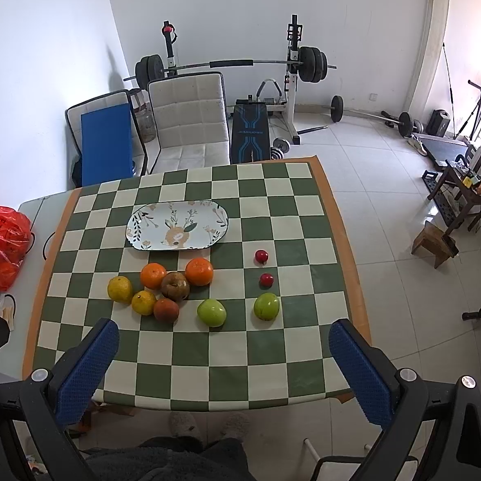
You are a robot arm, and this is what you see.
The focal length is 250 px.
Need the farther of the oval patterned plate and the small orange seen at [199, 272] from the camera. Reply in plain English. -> The oval patterned plate, I'd say.
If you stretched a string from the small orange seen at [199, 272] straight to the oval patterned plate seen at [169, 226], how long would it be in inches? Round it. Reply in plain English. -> Looks like 7 inches.
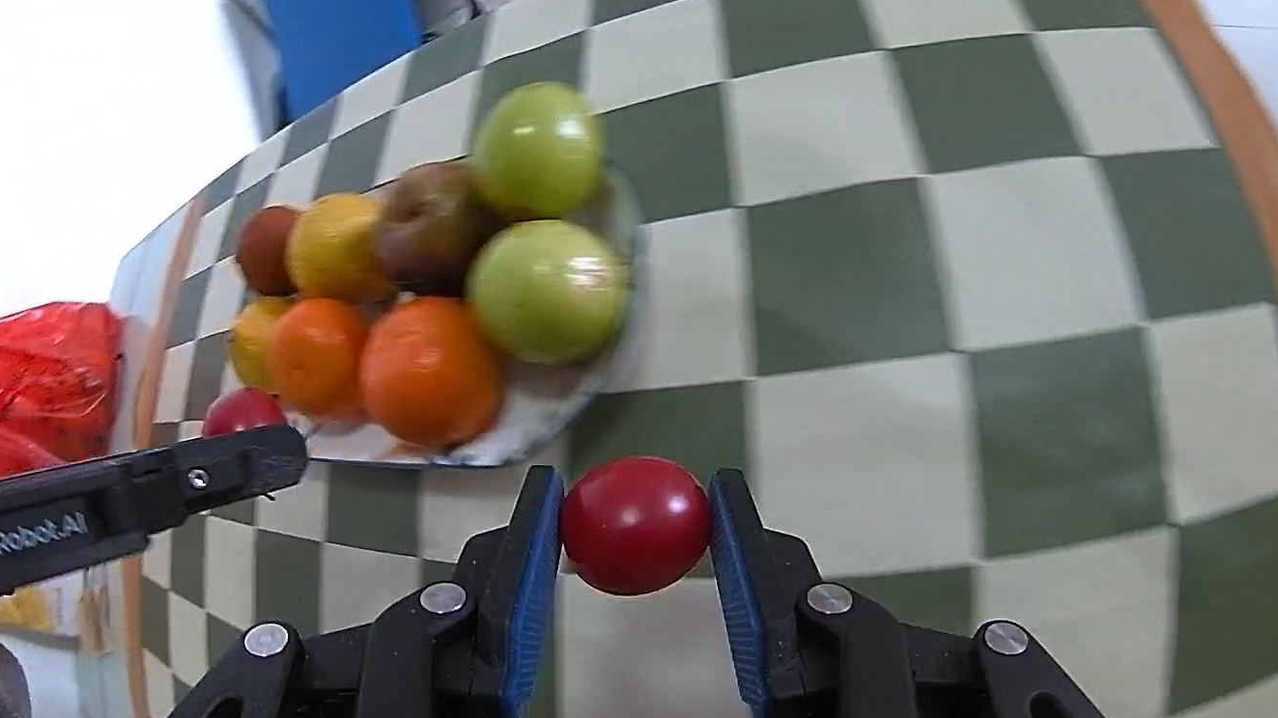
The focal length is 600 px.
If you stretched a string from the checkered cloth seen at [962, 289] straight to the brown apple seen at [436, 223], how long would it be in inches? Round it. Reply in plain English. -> Looks like 8 inches.
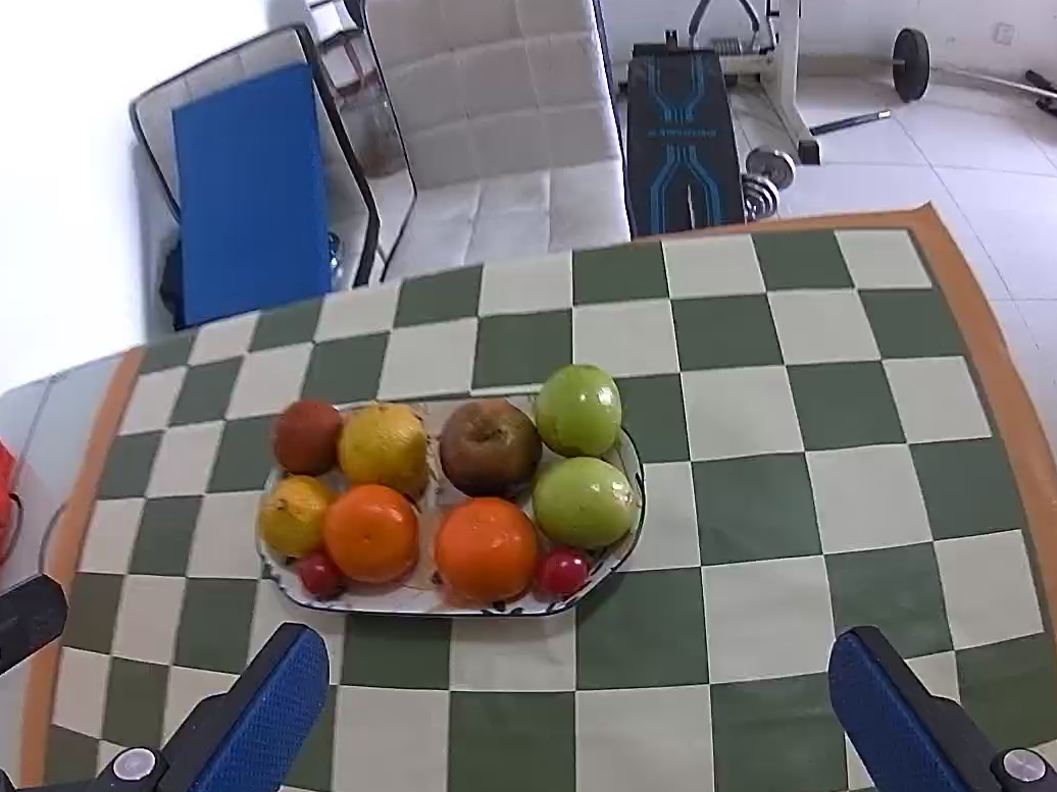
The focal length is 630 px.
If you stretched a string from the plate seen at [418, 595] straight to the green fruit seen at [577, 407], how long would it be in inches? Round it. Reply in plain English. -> Looks like 6 inches.
